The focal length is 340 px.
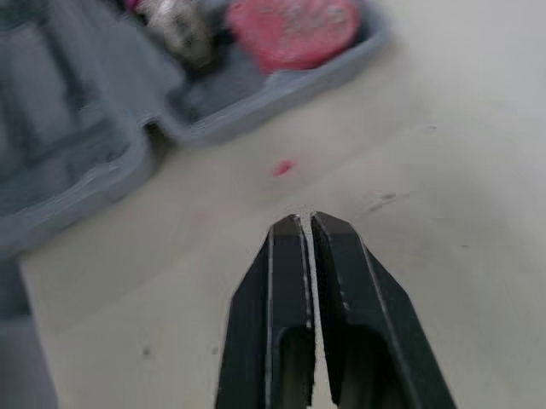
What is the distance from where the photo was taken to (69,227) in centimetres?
14.4

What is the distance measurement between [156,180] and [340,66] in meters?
0.098

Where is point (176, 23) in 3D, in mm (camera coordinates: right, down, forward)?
(-47, -89, 163)

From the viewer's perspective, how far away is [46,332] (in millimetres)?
133

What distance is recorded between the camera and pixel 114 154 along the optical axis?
144mm

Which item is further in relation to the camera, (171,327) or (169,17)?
(169,17)

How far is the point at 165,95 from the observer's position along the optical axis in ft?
0.484

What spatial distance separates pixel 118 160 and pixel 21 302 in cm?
7.0

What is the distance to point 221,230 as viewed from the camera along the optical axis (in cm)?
14.4

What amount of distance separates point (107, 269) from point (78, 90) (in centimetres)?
8.5

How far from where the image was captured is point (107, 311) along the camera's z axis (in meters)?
0.134

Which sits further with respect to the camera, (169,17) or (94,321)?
(169,17)

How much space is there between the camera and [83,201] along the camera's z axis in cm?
13.0

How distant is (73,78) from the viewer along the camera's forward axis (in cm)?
15.8

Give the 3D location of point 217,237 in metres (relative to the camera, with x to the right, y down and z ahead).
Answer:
(-0.023, 0.014, 0.143)

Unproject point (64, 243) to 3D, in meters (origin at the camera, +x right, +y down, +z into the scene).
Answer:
(-0.090, 0.017, 0.143)

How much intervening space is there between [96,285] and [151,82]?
0.301 ft

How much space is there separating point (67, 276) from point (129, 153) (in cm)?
5.8

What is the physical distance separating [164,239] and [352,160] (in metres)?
0.091

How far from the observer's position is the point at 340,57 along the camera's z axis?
153mm
